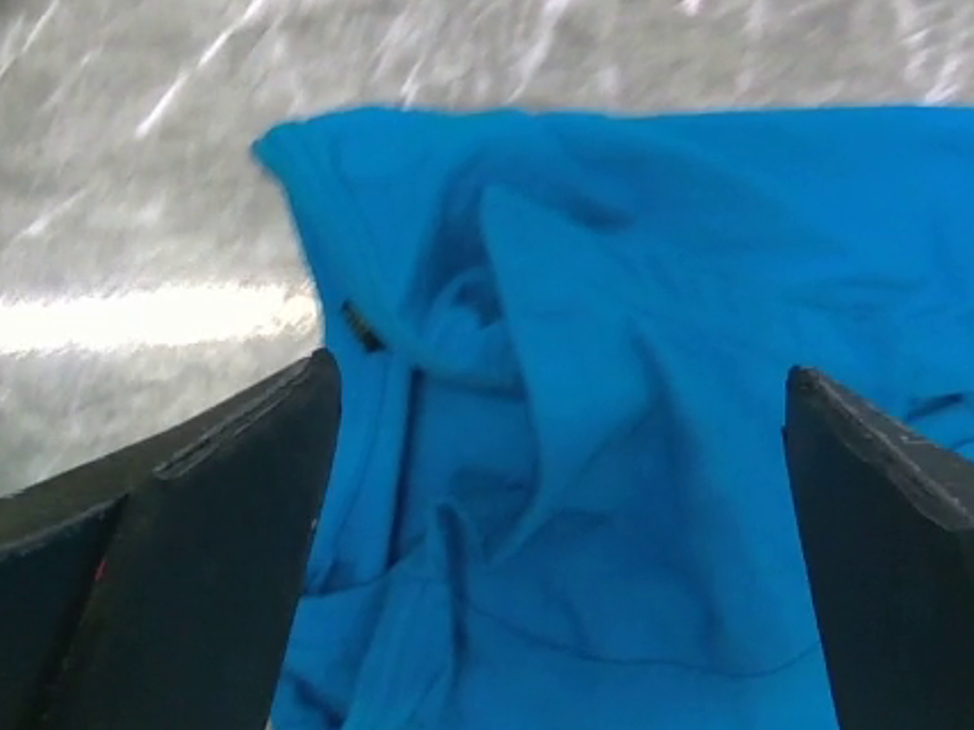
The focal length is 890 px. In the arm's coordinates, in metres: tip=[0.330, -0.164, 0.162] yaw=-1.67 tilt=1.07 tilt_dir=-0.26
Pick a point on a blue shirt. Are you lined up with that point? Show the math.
Blue shirt: at (783, 294)
Going straight down, the gripper lands at: (455, 403)
Gap right in the image ≈ 0.114 m
Gap up in the image ≈ 0.040 m
Image right, in the arm's axes = (cos(yaw), sin(yaw)) = (cos(-1.67), sin(-1.67)) = (-0.099, -0.995)
Image up, in the arm's axes = (-sin(yaw), cos(yaw)) = (0.995, -0.099)
Move = gap right × image right + gap up × image up = 0.114 × (-0.099, -0.995) + 0.040 × (0.995, -0.099) = (0.029, -0.117) m
Target = tip + move = (0.330, -0.164) + (0.029, -0.117) = (0.359, -0.281) m
Length of the move = √(0.029² + (-0.117)²) = 0.121 m
Lined up (within 0.02 m)? 0.121 ≥ 0.02, so no
